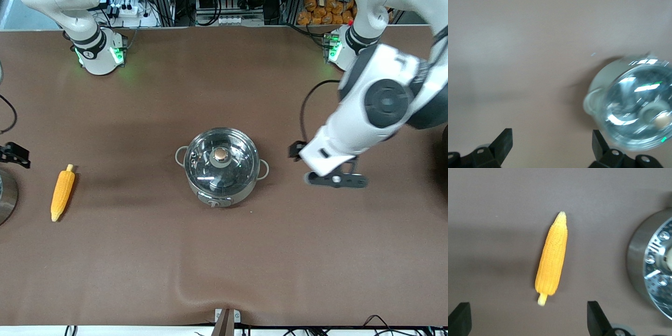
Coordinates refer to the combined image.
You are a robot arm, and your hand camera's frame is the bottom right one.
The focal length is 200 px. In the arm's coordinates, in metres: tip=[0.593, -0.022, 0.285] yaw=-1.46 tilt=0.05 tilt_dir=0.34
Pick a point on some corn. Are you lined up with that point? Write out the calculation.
Corn: pixel (552, 257)
Where the gripper would land: (537, 251)
Error right in the picture: about 0.030 m
Error up in the picture: about -0.007 m
Picture right, in the arm's axes = (cos(yaw), sin(yaw)) = (cos(-1.46), sin(-1.46)) = (0.111, -0.994)
Picture up, in the arm's axes = (-sin(yaw), cos(yaw)) = (0.994, 0.111)
Move = error right * picture right + error up * picture up = 0.030 * (0.111, -0.994) + (-0.007) * (0.994, 0.111) = (-0.004, -0.031) m
Target = tip + move = (0.593, -0.022) + (-0.004, -0.031) = (0.589, -0.053) m
Distance to move = sqrt((-0.004)^2 + (-0.031)^2) = 0.031 m
Lined up (within 0.02 m)? 0.031 >= 0.02, so no
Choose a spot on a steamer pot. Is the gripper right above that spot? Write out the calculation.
Steamer pot: pixel (638, 257)
Where the gripper would land: (537, 251)
Error right in the picture: about 0.197 m
Error up in the picture: about -0.007 m
Picture right, in the arm's axes = (cos(yaw), sin(yaw)) = (cos(-1.46), sin(-1.46)) = (0.111, -0.994)
Picture up, in the arm's axes = (-sin(yaw), cos(yaw)) = (0.994, 0.111)
Move = error right * picture right + error up * picture up = 0.197 * (0.111, -0.994) + (-0.007) * (0.994, 0.111) = (0.015, -0.197) m
Target = tip + move = (0.593, -0.022) + (0.015, -0.197) = (0.608, -0.219) m
Distance to move = sqrt(0.015^2 + (-0.197)^2) = 0.198 m
Lined up (within 0.02 m)? 0.198 >= 0.02, so no
